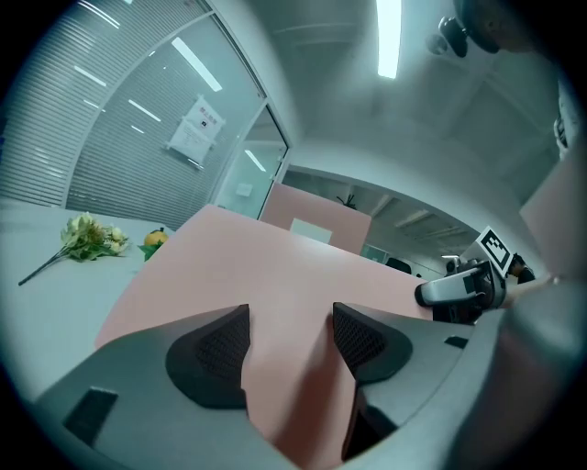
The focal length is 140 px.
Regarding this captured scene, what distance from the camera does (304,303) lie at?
103mm

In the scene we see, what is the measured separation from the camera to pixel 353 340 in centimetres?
6.7

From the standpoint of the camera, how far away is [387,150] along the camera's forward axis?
5.971ft

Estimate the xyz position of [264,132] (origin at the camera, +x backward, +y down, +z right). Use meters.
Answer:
(-1.660, -1.472, -0.380)

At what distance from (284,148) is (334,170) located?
89.9 cm

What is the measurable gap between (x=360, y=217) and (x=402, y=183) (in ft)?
7.400

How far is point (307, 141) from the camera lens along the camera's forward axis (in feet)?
7.197

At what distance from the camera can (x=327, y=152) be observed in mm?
2073

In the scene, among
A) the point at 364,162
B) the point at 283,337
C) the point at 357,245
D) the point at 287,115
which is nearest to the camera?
the point at 283,337

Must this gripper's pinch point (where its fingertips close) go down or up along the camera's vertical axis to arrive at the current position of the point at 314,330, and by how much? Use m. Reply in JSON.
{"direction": "down", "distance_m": 0.019}

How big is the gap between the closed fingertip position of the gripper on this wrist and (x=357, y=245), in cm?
22.9

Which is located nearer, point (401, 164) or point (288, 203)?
point (288, 203)

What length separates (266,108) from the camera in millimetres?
1346

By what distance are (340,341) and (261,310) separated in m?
0.062

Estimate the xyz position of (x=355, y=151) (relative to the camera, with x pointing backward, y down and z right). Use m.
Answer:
(-1.956, -1.425, 1.051)

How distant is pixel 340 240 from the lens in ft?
0.959

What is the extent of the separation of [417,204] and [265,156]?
259.0cm

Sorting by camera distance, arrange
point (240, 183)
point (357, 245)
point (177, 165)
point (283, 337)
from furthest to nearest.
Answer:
point (240, 183) → point (177, 165) → point (357, 245) → point (283, 337)

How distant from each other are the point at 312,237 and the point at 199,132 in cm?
123.6

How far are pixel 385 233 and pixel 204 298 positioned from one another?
494.2 cm

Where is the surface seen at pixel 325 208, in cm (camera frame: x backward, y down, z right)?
(-29.5, -6.2, 7.3)

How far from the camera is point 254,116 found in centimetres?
119.0

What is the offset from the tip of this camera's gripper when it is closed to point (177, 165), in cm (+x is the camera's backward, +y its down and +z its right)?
(-68.9, -59.2, -86.6)

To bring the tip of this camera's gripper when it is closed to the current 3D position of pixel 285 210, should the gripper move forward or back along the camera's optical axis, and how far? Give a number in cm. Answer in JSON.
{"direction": "forward", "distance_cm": 19.2}

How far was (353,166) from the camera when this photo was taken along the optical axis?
76.36 inches

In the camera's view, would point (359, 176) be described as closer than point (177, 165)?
No
